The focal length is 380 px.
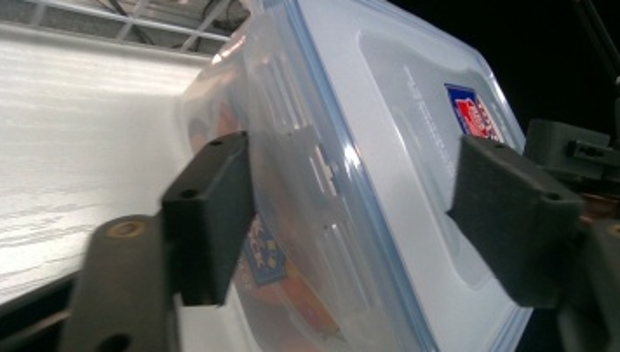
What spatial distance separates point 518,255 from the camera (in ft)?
0.268

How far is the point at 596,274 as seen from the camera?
0.207 ft

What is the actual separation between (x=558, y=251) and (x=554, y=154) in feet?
0.441

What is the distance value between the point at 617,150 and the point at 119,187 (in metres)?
0.342

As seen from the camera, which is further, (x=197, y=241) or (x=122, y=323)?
(x=197, y=241)

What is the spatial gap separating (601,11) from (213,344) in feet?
3.900

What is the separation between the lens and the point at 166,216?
0.086 metres

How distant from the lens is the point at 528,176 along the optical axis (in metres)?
0.081

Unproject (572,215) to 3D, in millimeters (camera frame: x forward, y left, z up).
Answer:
(74, -53, -8)

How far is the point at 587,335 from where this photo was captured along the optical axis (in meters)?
0.065

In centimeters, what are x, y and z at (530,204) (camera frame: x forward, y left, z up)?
(7.7, -4.7, -0.6)

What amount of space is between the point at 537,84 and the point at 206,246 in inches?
45.89

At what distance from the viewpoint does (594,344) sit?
0.063 metres

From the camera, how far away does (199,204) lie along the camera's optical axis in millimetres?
85

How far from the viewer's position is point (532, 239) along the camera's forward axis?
78 millimetres

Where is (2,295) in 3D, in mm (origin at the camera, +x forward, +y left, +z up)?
(243, 190, -74)

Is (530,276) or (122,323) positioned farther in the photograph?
(530,276)

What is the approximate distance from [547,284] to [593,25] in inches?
45.56

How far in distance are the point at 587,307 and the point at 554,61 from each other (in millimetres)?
1148

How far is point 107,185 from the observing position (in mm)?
311
